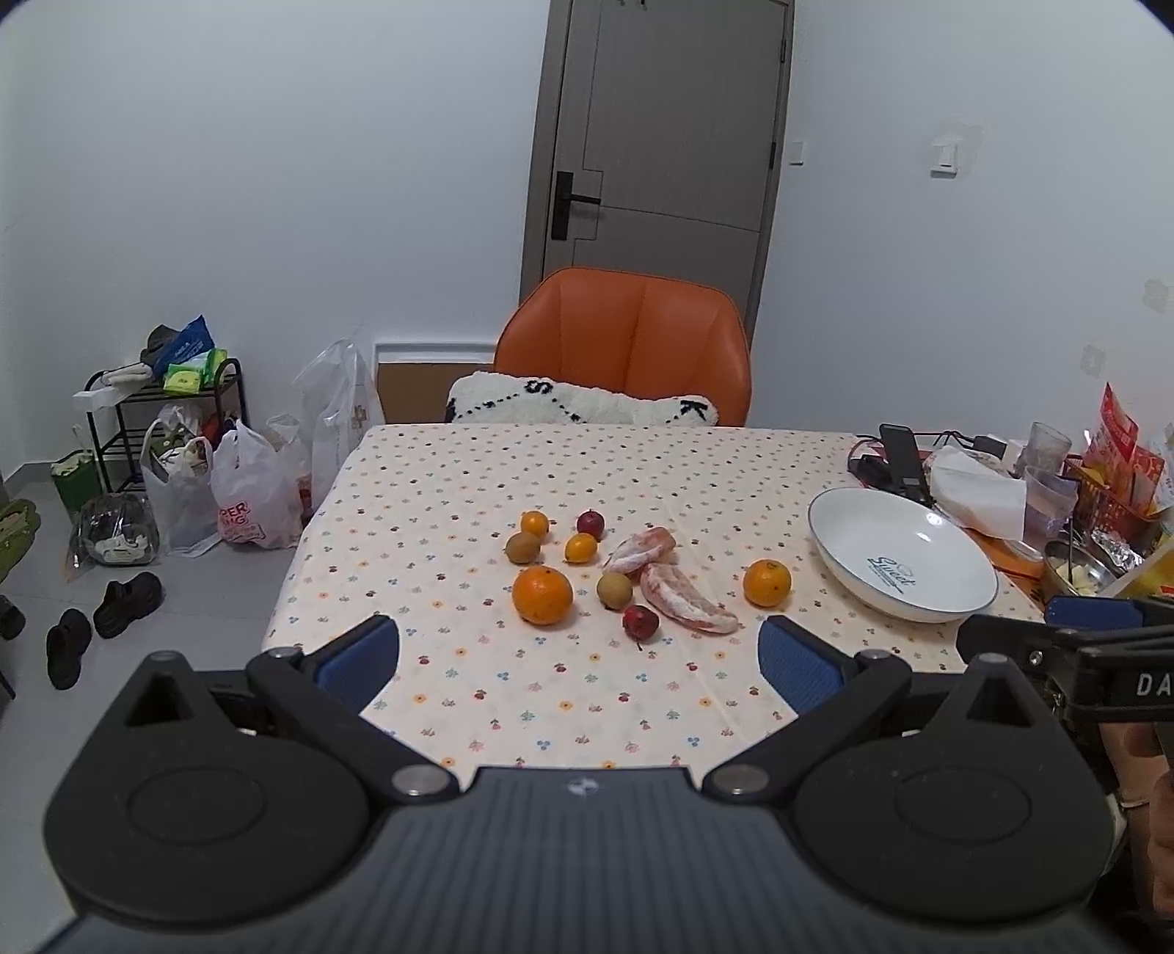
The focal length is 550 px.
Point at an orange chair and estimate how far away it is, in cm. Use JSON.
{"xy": [624, 346], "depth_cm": 102.5}
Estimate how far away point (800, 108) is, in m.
1.462
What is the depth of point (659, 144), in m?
1.567
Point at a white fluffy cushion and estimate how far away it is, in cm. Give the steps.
Position in the image: (580, 402)
Edge pixels: (449, 397), (711, 403)
Size in pixels = √((711 − 449)² + (403 − 397)²) = 262 px
Physical size ≈ 46.6 cm
Depth = focal length × physical size / size in pixels = 550 × 46.6 / 262 = 97.8 cm
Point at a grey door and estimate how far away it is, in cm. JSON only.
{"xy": [661, 140], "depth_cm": 156.0}
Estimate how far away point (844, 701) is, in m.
0.077
